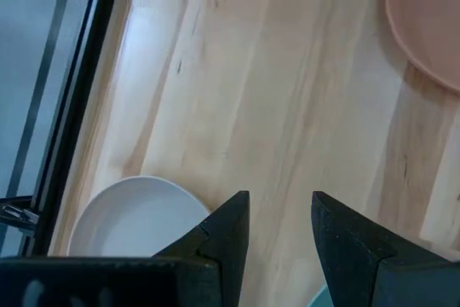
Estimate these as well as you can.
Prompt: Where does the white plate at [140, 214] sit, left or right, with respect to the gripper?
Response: left

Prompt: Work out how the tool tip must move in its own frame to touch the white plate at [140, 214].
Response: left by 13.5 centimeters, down by 10.1 centimeters, forward by 15.4 centimeters

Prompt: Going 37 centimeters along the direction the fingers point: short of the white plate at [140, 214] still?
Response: no

